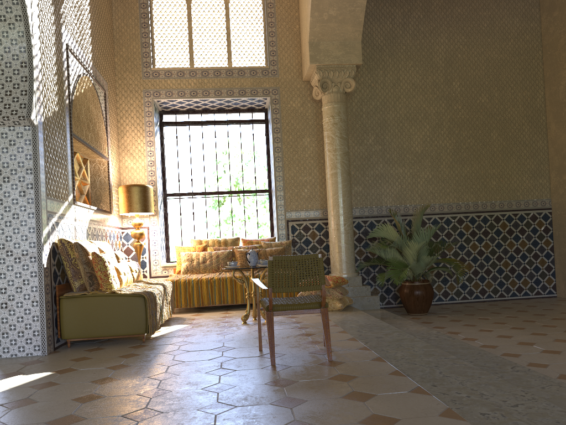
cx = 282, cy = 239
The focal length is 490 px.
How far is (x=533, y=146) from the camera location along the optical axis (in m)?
12.6

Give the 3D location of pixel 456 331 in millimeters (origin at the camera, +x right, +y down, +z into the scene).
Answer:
(3103, 1638, 8736)

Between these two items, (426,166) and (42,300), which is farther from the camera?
(426,166)

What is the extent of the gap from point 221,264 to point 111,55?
550cm

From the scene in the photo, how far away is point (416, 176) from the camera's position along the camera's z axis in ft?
40.4

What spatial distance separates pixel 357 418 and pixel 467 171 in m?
10.2

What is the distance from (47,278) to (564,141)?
38.9 feet

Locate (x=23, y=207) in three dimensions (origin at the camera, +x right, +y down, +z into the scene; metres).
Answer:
(-3.49, -0.44, 6.59)

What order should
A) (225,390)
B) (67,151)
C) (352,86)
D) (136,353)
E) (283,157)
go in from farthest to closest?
(283,157) → (352,86) → (67,151) → (136,353) → (225,390)

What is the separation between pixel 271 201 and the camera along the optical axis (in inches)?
508

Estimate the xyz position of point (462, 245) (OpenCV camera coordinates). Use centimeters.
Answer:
(457, 14, 1242)

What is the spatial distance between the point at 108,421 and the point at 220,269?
7218 mm

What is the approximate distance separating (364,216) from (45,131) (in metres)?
7.56

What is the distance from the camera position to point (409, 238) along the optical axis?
37.7 ft

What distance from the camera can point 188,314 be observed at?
33.2 feet

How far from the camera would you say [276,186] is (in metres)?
12.0

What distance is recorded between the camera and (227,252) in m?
11.1

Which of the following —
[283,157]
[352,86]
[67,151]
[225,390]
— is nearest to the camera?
[225,390]

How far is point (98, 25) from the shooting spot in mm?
10313

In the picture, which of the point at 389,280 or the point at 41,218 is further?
the point at 389,280

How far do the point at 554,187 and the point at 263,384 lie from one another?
10955mm

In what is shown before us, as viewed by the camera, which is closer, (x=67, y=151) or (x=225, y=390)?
(x=225, y=390)

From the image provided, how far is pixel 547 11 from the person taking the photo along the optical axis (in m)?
12.5
